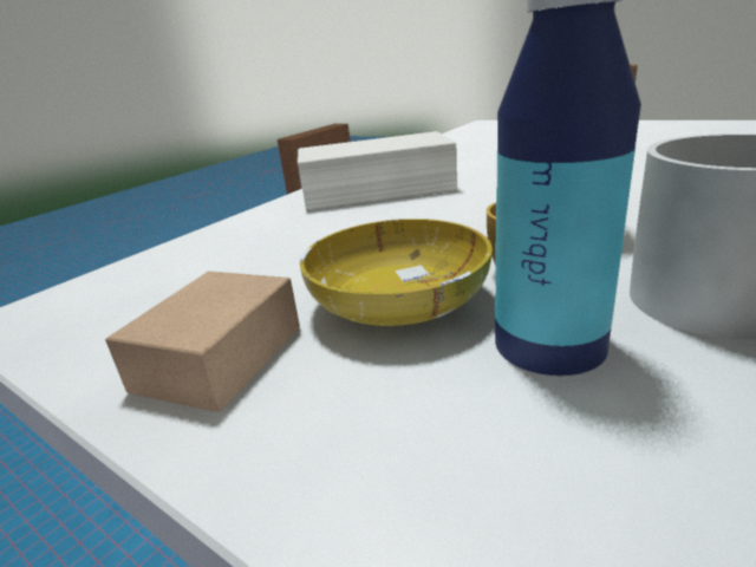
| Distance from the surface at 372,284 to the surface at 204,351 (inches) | 4.5 inches |
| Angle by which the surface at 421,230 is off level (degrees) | 81 degrees |
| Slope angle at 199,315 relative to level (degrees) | 0 degrees |
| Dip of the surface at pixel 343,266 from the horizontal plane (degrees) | 46 degrees |
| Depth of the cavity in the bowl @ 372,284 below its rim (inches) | 1.0 inches |
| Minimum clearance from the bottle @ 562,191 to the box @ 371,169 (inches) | 9.2 inches |
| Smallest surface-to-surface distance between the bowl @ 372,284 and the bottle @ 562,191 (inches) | 0.4 inches |
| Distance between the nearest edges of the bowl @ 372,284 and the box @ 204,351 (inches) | 0.2 inches |
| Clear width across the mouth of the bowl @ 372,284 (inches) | 3.8 inches |
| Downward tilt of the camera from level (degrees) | 26 degrees |
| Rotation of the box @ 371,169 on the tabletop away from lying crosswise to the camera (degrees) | 8 degrees |
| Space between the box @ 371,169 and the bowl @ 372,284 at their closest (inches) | 5.8 inches |
